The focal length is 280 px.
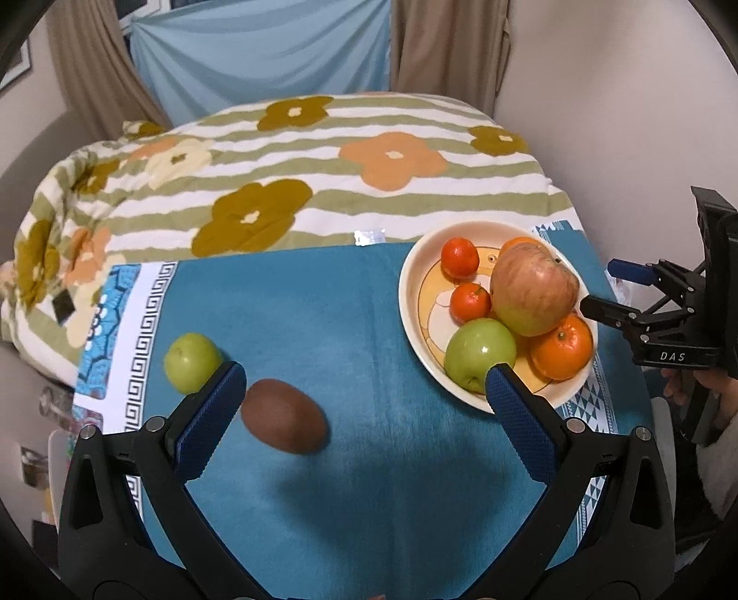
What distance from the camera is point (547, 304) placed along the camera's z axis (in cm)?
15.9

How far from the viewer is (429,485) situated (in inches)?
6.63

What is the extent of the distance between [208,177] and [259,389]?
0.740 metres

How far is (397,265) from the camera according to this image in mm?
286

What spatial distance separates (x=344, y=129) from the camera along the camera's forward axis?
796 mm

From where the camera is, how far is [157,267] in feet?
0.930

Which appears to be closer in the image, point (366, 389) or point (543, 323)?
point (543, 323)

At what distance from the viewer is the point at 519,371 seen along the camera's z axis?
0.213 meters

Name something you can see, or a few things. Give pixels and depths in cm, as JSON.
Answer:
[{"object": "brown kiwi", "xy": [283, 415], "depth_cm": 17.0}, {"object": "cream bowl", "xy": [405, 295], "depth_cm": 22.3}, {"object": "small green fruit", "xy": [191, 362], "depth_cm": 17.7}, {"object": "large red-yellow apple", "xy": [533, 290], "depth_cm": 16.1}, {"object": "green apple", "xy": [479, 351], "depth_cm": 17.6}, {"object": "blue cloth", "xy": [369, 485], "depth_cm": 17.0}]

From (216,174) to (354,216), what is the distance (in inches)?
18.00

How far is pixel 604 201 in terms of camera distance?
0.622 m

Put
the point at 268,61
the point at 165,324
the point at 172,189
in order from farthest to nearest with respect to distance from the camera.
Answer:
the point at 268,61
the point at 172,189
the point at 165,324

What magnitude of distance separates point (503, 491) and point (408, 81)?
56.11 inches

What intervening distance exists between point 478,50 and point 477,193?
0.930 metres

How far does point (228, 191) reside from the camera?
2.123ft

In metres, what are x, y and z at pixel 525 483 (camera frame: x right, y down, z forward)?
(0.129, 0.163, 0.161)

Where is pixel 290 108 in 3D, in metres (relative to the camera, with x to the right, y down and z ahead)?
(-0.284, -0.648, 0.885)

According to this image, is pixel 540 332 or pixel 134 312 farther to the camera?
pixel 134 312
